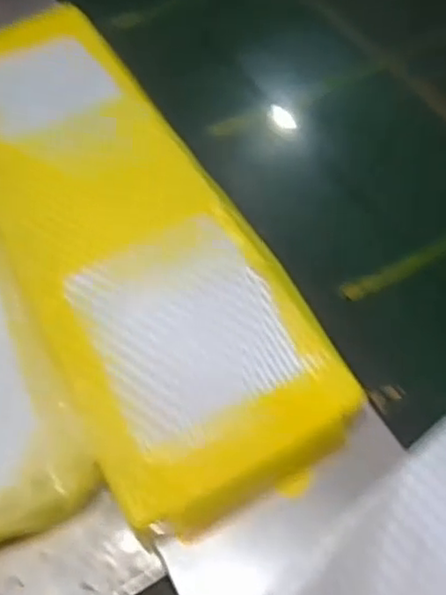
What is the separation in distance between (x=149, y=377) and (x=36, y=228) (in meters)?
0.243

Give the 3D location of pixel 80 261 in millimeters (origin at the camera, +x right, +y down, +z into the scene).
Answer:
(-173, -43, 793)

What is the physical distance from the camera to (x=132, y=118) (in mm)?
906

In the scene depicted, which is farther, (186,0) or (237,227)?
(186,0)

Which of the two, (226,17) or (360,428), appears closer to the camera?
(360,428)

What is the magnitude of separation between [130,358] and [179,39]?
2.990ft

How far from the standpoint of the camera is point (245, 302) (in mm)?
742

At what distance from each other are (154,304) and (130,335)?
47 millimetres

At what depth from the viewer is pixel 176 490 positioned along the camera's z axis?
625 millimetres

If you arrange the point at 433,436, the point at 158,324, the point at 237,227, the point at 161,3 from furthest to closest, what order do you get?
the point at 161,3
the point at 237,227
the point at 158,324
the point at 433,436

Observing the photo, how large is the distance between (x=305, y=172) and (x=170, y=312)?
0.355 m

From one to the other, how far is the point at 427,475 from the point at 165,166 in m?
0.502

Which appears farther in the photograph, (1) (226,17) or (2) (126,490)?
(1) (226,17)

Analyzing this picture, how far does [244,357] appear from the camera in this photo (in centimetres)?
70.6

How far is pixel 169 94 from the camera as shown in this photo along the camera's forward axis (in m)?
1.349

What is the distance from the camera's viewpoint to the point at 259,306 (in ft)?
2.412

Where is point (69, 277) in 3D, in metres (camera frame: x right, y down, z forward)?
(-0.184, -0.024, 0.779)

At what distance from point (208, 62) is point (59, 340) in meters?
0.855

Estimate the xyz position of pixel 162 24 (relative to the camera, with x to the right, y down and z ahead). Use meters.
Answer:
(-0.132, -0.591, 1.403)

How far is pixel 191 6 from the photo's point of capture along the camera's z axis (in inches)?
56.12

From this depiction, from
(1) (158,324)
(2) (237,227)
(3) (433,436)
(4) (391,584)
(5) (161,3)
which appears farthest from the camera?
(5) (161,3)

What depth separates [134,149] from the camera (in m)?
0.888

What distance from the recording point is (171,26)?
140.1 centimetres
